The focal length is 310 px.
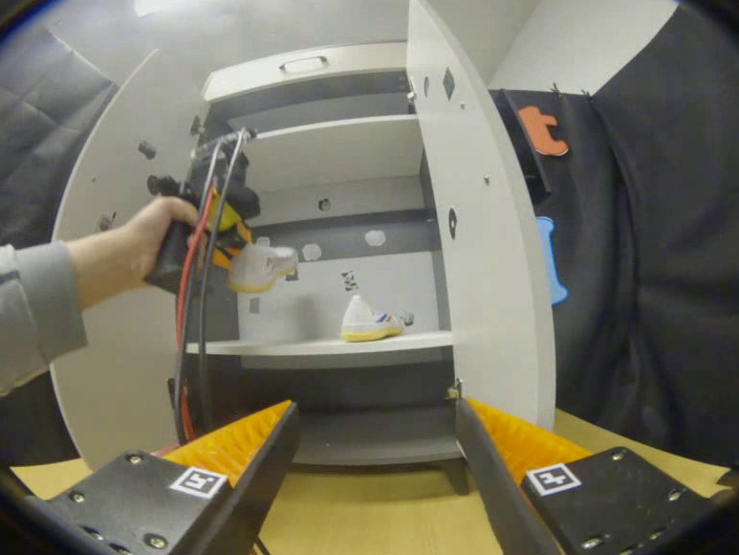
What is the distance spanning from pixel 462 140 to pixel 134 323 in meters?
0.495

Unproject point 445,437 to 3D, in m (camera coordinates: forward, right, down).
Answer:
(0.407, 0.116, 0.283)

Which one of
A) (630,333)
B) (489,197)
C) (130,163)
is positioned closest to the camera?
(489,197)

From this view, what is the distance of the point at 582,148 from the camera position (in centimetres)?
84.0

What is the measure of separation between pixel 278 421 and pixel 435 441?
376 mm

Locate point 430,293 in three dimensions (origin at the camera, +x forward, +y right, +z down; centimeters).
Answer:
(69.4, 14.1, 4.1)

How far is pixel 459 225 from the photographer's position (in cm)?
32.1

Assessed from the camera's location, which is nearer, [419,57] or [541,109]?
[419,57]

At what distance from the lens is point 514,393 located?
193 millimetres

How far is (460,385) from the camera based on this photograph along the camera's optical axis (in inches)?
13.84

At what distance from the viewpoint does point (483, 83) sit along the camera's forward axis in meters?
0.206

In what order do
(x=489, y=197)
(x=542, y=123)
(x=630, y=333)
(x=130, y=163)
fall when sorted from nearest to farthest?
(x=489, y=197)
(x=130, y=163)
(x=630, y=333)
(x=542, y=123)

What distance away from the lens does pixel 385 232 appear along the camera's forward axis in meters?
0.729

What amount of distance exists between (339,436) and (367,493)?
0.438ft

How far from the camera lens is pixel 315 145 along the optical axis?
585 mm

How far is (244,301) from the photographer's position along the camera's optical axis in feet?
2.417

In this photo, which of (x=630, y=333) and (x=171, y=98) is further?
(x=630, y=333)

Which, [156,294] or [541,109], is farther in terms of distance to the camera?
[541,109]

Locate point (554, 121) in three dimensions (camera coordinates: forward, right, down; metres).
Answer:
(0.881, 0.715, -0.692)

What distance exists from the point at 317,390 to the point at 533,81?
2.210 m

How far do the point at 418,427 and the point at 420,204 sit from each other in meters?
0.567

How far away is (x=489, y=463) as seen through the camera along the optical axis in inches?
3.40

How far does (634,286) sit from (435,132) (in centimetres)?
95.6
